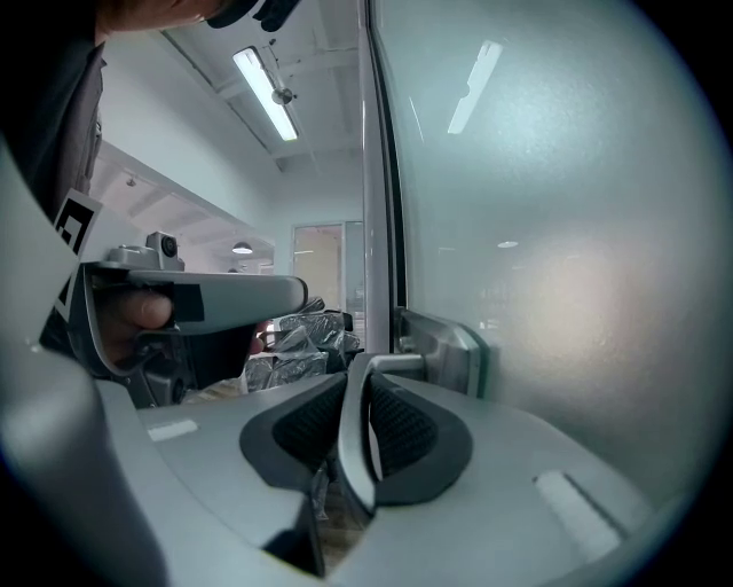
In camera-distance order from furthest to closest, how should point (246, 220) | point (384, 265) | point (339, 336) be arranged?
point (246, 220)
point (339, 336)
point (384, 265)

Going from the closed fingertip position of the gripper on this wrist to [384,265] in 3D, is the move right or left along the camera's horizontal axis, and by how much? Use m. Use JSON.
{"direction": "right", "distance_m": 0.038}

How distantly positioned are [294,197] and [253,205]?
0.76 metres

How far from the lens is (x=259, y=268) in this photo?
4828 mm

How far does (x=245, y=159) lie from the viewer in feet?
6.50

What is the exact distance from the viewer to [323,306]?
163.4cm

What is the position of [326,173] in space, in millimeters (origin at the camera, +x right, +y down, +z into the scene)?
(-653, -2103, 2733)

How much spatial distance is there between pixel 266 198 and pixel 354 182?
1.61 m

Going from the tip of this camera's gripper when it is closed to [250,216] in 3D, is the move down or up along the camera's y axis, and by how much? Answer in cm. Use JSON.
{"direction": "up", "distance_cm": 123.9}

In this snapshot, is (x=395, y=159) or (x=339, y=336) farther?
(x=339, y=336)

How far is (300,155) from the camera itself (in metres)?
2.71

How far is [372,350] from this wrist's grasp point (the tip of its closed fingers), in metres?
0.16

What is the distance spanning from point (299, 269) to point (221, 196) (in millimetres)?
1672

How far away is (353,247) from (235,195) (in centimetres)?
197.3

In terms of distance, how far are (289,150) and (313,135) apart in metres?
0.56

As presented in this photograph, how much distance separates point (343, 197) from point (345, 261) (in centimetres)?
112.0

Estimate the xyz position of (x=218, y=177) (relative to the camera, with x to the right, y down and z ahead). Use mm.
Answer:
(-1887, -1479, 1609)

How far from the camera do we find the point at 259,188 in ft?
8.01

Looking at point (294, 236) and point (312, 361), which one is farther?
point (294, 236)

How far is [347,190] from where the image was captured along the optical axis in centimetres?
272.8

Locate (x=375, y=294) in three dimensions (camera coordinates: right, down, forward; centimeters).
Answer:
(1.7, 0.5, 25.8)

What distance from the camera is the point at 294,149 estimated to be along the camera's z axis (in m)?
2.38

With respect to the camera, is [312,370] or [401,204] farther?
[312,370]

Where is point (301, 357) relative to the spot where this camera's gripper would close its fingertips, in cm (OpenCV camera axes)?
(-38.8, 37.2, 93.0)

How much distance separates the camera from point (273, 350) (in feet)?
3.33

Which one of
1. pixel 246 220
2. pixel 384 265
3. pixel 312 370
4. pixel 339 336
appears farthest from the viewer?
pixel 246 220

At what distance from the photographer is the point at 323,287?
2.96 meters
